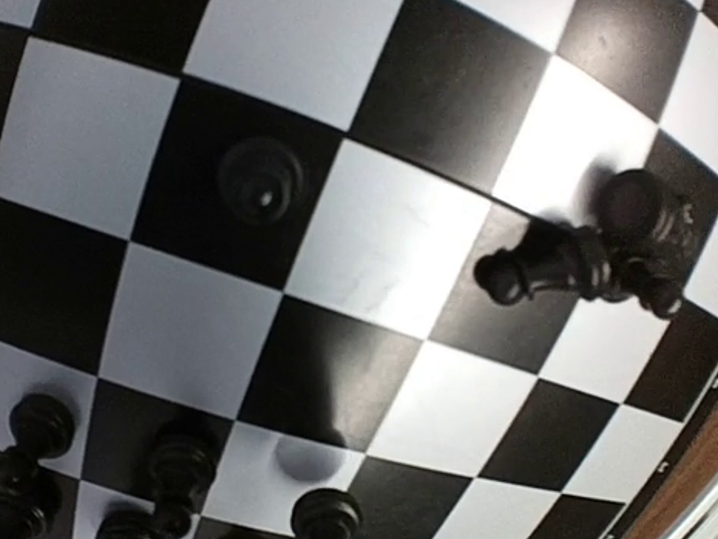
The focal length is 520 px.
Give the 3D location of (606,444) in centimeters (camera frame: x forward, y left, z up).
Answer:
(12.9, -7.0, -4.8)

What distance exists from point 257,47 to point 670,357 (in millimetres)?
126

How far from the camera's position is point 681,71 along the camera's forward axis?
9.9 centimetres

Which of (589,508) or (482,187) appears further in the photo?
(589,508)

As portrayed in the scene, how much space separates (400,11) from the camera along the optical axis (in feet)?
0.286

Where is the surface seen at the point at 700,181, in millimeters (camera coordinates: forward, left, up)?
(108, -83, 23)

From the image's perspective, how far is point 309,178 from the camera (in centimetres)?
9.4

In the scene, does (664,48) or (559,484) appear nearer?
(664,48)

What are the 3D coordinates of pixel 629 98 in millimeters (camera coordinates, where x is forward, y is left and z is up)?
(99, -58, 37)

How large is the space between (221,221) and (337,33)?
0.040 m

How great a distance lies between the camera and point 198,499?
113mm

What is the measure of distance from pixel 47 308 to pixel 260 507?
0.225 feet

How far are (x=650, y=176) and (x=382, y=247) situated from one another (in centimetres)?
5.6

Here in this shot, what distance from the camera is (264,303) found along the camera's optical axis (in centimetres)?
10.0

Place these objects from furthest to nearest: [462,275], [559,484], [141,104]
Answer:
1. [559,484]
2. [462,275]
3. [141,104]

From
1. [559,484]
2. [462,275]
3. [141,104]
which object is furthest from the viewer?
[559,484]

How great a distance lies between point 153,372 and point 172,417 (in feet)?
0.038

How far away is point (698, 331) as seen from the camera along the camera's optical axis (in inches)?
4.83

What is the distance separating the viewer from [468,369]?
0.370ft

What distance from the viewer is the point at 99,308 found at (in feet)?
0.311

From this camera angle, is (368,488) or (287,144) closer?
(287,144)

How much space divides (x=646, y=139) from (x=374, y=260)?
6.7cm

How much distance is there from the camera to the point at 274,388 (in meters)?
0.107
